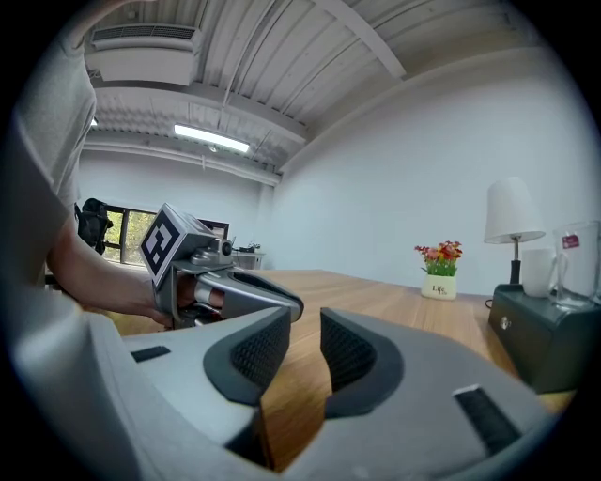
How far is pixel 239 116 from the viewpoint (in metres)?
1.587

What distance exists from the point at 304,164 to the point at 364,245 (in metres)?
1.741

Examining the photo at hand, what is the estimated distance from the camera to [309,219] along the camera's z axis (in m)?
1.996

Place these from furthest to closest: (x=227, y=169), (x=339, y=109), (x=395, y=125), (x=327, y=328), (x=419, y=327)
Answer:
(x=227, y=169), (x=339, y=109), (x=395, y=125), (x=419, y=327), (x=327, y=328)

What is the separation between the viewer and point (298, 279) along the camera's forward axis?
585 millimetres

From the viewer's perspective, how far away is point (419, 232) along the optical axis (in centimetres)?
89.0

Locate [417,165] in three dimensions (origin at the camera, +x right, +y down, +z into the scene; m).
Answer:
(0.954, -0.594, 0.892)

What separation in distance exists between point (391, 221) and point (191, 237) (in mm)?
1310

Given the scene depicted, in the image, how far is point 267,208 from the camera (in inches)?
126.44

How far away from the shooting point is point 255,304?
12.2cm

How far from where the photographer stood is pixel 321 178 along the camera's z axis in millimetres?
1870

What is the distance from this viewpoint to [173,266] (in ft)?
0.344

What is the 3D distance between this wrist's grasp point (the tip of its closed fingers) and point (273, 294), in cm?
3.4

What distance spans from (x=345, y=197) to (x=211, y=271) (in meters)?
1.575

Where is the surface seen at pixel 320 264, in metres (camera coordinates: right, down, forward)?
(0.241, 0.328, 1.725)

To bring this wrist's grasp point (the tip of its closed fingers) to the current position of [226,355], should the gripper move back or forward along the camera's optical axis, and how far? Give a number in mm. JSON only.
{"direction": "back", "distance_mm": 66}

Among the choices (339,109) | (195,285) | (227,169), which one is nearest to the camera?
(195,285)

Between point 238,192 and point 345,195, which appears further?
point 238,192

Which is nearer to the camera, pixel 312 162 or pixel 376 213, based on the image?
pixel 376 213

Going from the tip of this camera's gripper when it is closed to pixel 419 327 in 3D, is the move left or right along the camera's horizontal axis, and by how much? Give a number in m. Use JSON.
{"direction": "right", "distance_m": 0.224}

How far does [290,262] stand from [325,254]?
75.7 cm

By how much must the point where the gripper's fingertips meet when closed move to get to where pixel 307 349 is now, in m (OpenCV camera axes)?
(0.015, 0.092, 0.050)

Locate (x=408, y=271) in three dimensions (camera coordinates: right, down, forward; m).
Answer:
(0.836, 0.264, 0.927)

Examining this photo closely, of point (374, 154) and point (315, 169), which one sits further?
point (315, 169)

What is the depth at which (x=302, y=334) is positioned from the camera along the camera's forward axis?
0.192m

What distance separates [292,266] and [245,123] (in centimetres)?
262.9

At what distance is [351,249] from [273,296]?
4.501 ft
